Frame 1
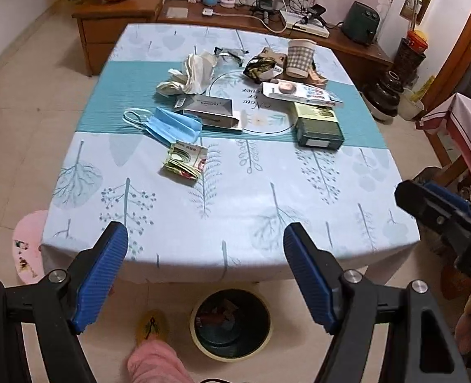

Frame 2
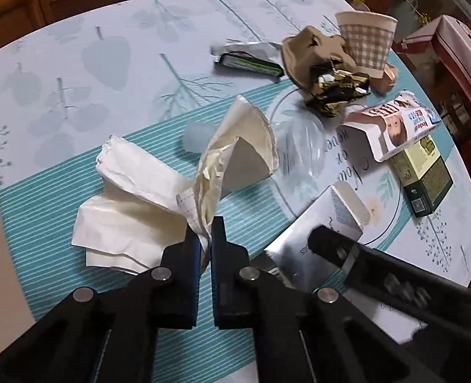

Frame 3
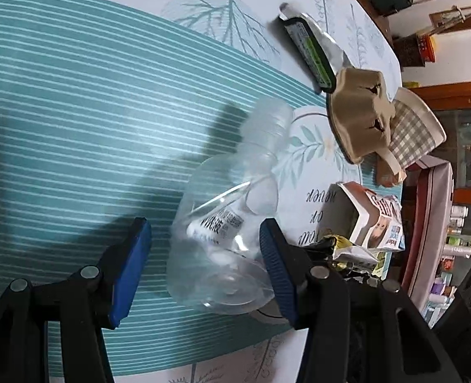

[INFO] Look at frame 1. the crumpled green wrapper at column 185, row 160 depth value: 375 mm
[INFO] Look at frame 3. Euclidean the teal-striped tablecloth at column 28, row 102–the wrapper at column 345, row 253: 209 mm
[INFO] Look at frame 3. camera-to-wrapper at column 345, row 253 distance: 164 mm
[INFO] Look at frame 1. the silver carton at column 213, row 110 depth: 420 mm
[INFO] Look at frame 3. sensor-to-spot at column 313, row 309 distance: 73 mm
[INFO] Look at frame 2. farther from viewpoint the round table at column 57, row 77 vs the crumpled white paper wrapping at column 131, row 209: The round table
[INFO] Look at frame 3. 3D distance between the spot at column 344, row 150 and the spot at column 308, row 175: 66 mm
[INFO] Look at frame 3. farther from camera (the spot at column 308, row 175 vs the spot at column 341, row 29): The spot at column 341, row 29
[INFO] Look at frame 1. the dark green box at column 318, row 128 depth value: 448 mm
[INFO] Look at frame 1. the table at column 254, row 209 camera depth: 376 mm
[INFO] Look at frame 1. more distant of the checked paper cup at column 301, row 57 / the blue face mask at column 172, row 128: The checked paper cup
